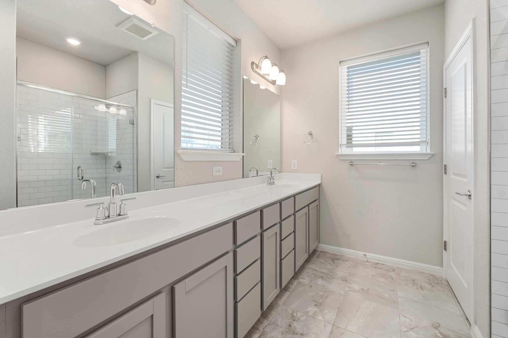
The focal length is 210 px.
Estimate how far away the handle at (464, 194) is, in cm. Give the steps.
Endpoints: (455, 192), (471, 198)
Physical size ≈ 12.7 cm
Size in pixels = √((471 - 455)² + (198 - 192)²) = 17 px
Depth = focal length × physical size / size in pixels = 210 × 12.7 / 17 = 156.9 cm
